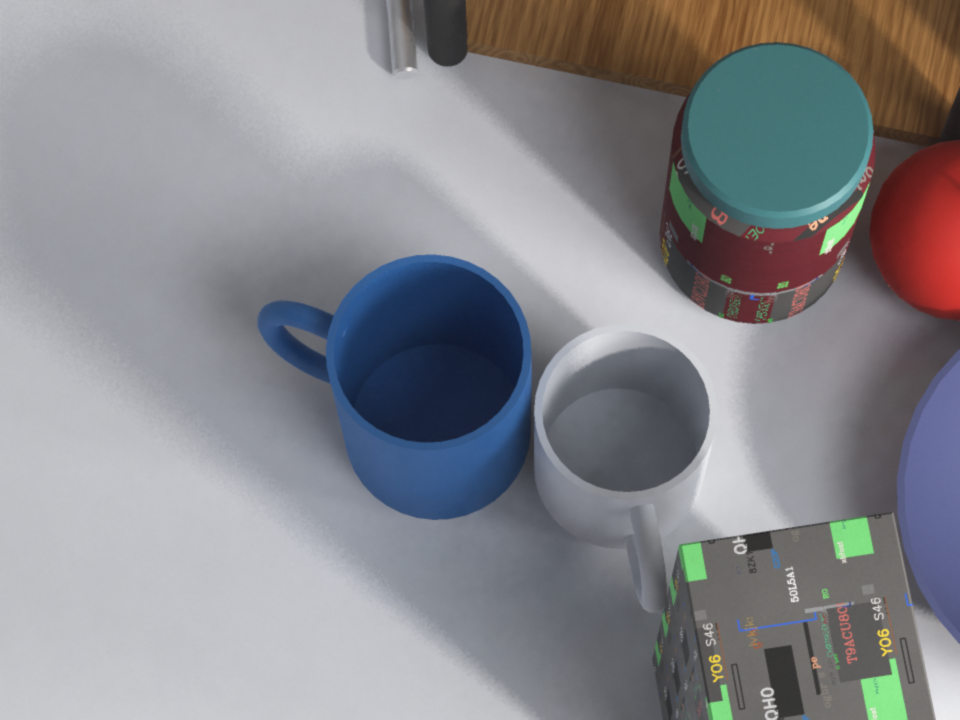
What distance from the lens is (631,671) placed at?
1.076 m

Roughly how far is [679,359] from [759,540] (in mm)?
167

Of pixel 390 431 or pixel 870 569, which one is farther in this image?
pixel 390 431

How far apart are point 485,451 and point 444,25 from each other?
20.2 centimetres

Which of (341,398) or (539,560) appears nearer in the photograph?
(341,398)

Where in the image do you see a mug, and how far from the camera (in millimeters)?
(422, 381), 1110 millimeters

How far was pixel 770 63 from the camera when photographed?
1.020 m

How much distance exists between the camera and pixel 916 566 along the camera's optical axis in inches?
40.84

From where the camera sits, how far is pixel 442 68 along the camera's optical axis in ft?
3.798

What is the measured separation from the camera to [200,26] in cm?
116.6

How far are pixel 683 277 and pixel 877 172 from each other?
10.5 centimetres

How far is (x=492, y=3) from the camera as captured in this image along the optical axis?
115.4cm

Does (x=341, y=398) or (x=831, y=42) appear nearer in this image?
(x=341, y=398)

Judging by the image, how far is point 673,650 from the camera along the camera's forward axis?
971 mm

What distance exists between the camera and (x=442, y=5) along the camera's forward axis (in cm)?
109.8

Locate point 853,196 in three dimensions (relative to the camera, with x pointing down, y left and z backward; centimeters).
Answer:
(-6.3, -14.4, -102.1)

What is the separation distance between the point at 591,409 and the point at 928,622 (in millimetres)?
164

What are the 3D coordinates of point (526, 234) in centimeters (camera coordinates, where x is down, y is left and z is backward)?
(-5.4, -2.0, -113.4)
